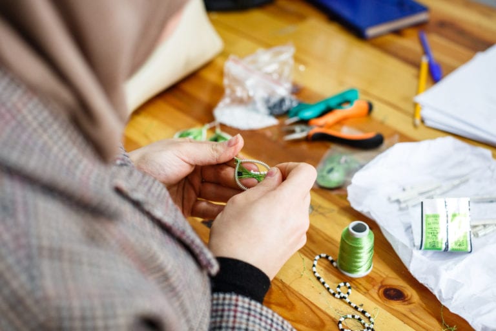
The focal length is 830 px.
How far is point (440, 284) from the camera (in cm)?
80.3
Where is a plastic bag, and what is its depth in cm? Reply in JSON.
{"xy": [257, 88], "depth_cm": 105.0}
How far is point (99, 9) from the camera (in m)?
0.602
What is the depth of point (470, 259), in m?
0.821
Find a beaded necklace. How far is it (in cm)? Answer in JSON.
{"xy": [343, 297], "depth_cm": 80.6}
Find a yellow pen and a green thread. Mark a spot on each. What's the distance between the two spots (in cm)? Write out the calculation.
Yellow pen: pixel (420, 88), depth ≈ 105.4 cm
Green thread: pixel (203, 133), depth ≈ 96.5 cm
Gap across the image ≈ 27.9 cm
Depth gap = 105.4 − 96.5 = 8.9 cm
Straight-line distance = √(gap across the image² + depth gap²) = √(27.9² + 8.9²) = 29.3 cm
